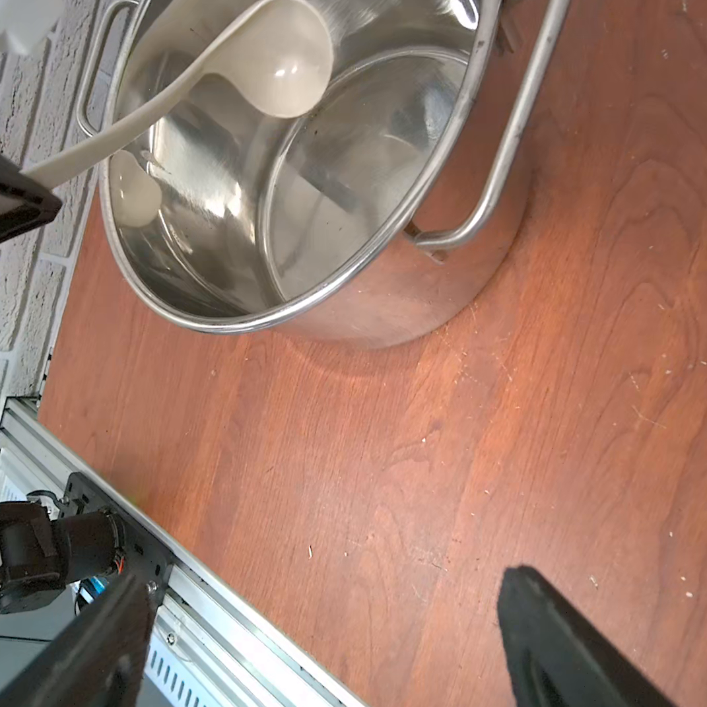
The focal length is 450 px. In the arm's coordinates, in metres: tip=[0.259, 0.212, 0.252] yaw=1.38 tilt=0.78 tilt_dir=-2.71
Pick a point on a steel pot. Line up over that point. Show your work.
Steel pot: at (402, 305)
Going straight down, the gripper lands at: (510, 473)
Error right in the image ≈ -0.043 m
Error up in the image ≈ 0.097 m
Image right, in the arm's axes = (cos(yaw), sin(yaw)) = (cos(1.38), sin(1.38)) = (0.190, 0.982)
Image up, in the arm's axes = (-sin(yaw), cos(yaw)) = (-0.982, 0.190)
Move = error right × image right + error up × image up = -0.043 × (0.190, 0.982) + 0.097 × (-0.982, 0.190) = (-0.103, -0.024) m
New position = tip + move = (0.259, 0.212) + (-0.103, -0.024) = (0.156, 0.188) m
Length of the move = √((-0.103)² + (-0.024)²) = 0.106 m
Lined up before moving (within 0.02 m)? 0.106 ≥ 0.02, so no
